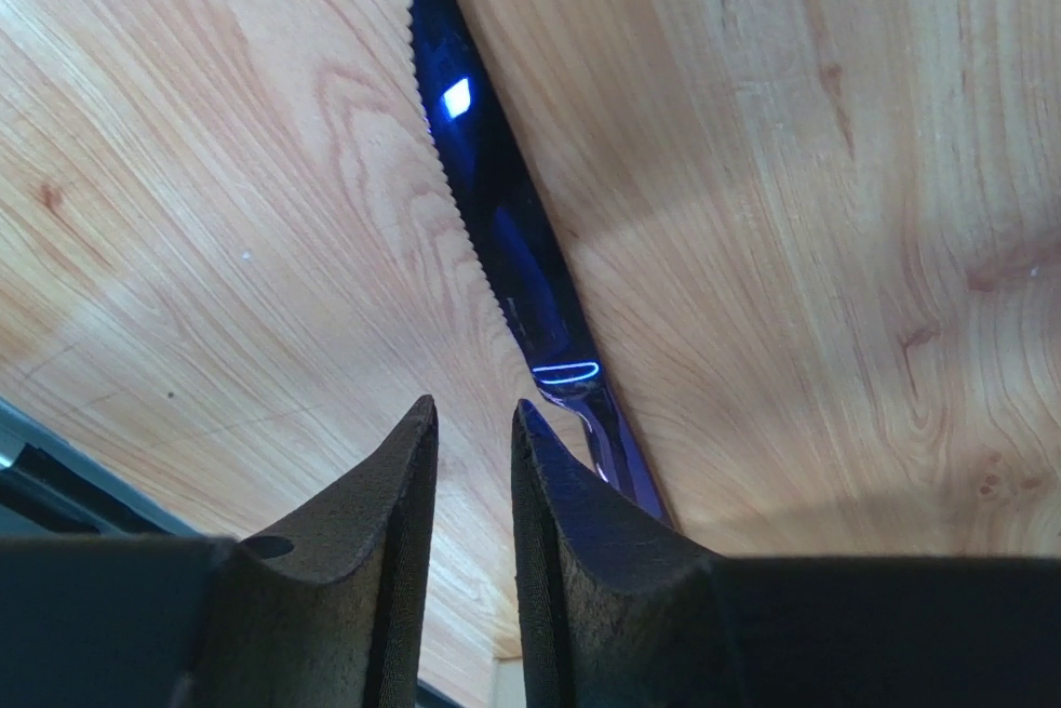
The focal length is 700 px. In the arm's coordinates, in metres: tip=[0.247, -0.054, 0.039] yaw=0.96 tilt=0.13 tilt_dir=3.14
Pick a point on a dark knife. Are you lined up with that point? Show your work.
Dark knife: at (473, 138)
Where the gripper would land: (485, 304)
Offset right in the picture ≈ -0.003 m
Offset up in the picture ≈ 0.047 m
Picture right, in the arm's axes = (cos(yaw), sin(yaw)) = (cos(0.96), sin(0.96)) = (0.574, 0.819)
Picture up, in the arm's axes = (-sin(yaw), cos(yaw)) = (-0.819, 0.574)
Move = offset right × picture right + offset up × picture up = -0.003 × (0.574, 0.819) + 0.047 × (-0.819, 0.574) = (-0.040, 0.025) m
New position = tip + move = (0.247, -0.054) + (-0.040, 0.025) = (0.207, -0.029) m
Length of the move = √((-0.040)² + 0.025²) = 0.047 m
Lined up (within 0.02 m)? 0.047 ≥ 0.02, so no
